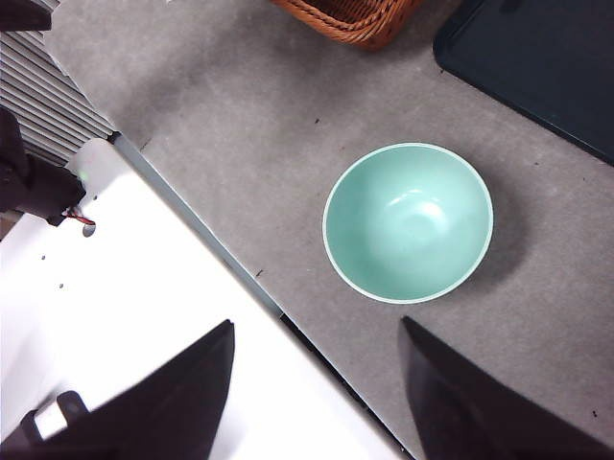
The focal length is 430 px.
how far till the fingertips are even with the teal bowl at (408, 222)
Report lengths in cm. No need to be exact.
23 cm
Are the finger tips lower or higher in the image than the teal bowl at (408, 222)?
lower
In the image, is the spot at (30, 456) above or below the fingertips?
below
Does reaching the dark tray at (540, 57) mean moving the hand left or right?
right
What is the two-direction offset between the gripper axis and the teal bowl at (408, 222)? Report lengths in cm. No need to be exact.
8 cm right / 5 cm down
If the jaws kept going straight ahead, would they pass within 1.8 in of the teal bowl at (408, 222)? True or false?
false
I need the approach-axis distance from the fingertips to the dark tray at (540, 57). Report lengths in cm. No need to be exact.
28 cm
